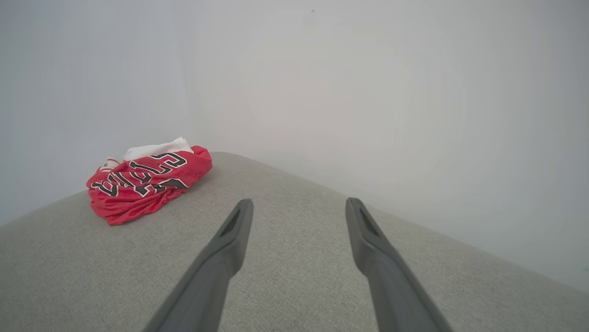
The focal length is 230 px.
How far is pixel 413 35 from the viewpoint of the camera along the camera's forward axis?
0.429 meters

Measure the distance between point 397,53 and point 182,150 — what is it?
0.456m

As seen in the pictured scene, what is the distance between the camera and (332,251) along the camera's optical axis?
1.026 feet

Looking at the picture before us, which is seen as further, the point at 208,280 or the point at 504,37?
the point at 504,37

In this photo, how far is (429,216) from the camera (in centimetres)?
52.4

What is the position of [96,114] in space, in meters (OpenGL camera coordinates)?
(-0.668, 0.172, -0.750)

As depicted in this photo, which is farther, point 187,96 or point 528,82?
point 187,96

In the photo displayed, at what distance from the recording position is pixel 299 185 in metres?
0.477

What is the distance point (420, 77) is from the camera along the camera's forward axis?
0.447 metres

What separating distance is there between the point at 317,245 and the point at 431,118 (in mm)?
351

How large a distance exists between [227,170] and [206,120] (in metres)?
0.481

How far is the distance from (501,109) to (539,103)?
5.3 centimetres

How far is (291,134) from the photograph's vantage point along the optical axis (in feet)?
2.201

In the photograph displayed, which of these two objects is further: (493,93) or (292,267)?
(493,93)

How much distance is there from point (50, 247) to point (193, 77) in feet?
2.368

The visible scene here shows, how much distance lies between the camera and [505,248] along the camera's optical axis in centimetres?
45.8

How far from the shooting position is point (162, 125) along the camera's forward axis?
3.073 feet

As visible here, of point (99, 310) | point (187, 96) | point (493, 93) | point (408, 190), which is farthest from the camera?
point (187, 96)

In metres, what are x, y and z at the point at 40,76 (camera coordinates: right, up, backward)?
(-0.729, 0.255, -0.615)

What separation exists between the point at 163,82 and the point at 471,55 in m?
0.971

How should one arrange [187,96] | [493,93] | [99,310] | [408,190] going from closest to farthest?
1. [99,310]
2. [493,93]
3. [408,190]
4. [187,96]

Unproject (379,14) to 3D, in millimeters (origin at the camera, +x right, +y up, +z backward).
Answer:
(169, 300, -448)

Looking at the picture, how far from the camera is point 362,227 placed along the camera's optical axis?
85mm
